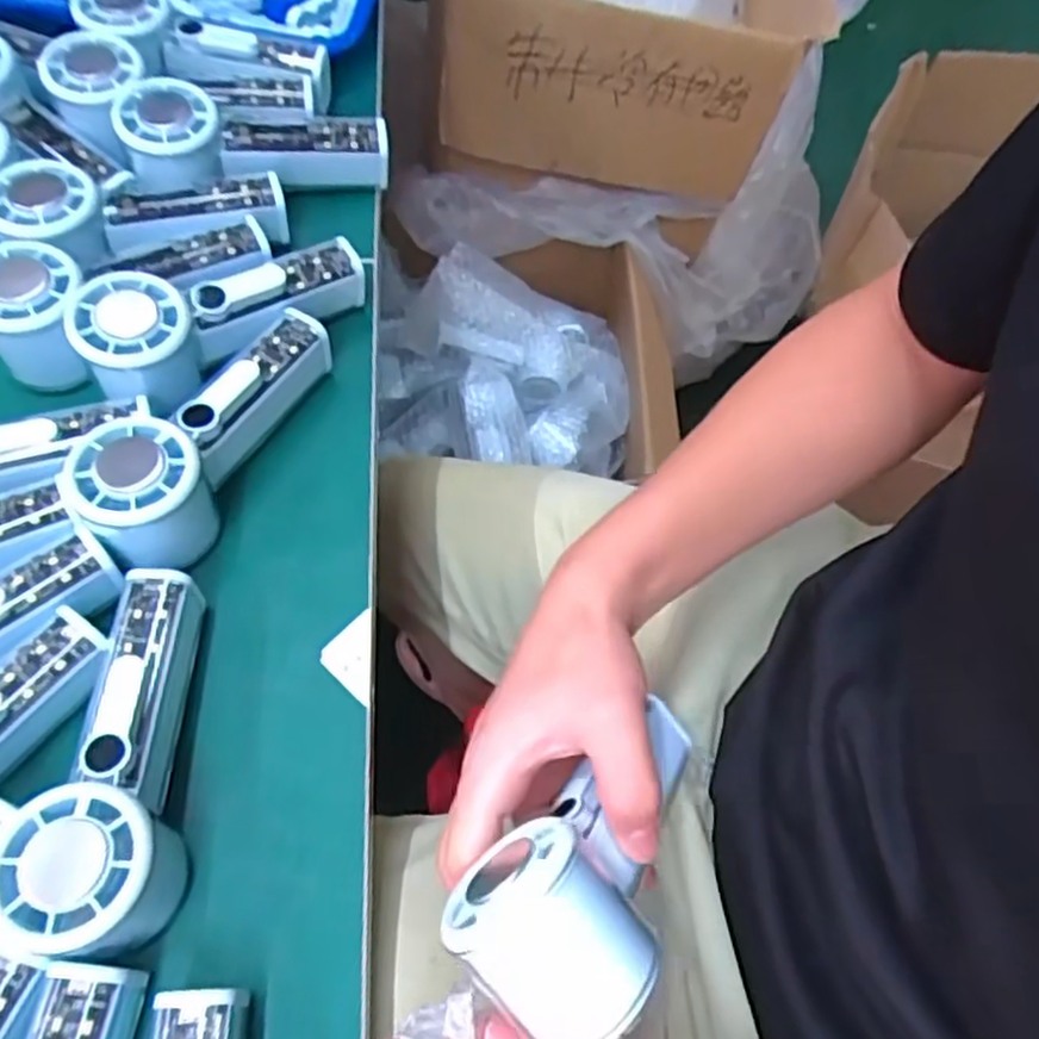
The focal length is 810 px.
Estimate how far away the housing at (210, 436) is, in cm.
40.5
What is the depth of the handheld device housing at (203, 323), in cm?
43.4
